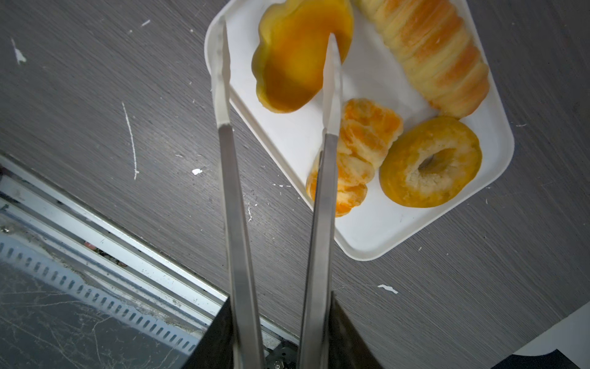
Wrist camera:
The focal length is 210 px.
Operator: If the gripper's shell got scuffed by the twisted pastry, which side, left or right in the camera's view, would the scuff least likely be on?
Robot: left
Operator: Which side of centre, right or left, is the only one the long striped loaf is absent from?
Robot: left
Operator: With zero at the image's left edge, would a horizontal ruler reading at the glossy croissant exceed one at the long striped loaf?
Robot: no
